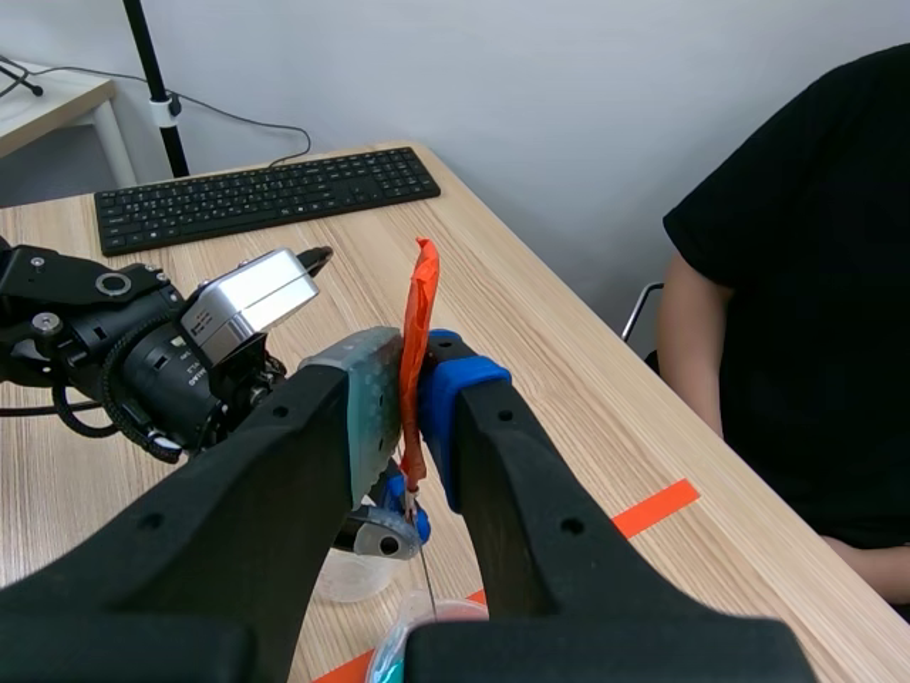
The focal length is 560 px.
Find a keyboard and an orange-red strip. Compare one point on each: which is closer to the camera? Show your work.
Keyboard: at (270, 192), depth ≈ 71.0 cm
Orange-red strip: at (417, 349), depth ≈ 11.6 cm
Depths: 11.6 < 71.0
Closer: orange-red strip
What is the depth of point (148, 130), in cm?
96.2
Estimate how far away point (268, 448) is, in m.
0.077
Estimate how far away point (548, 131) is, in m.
0.826
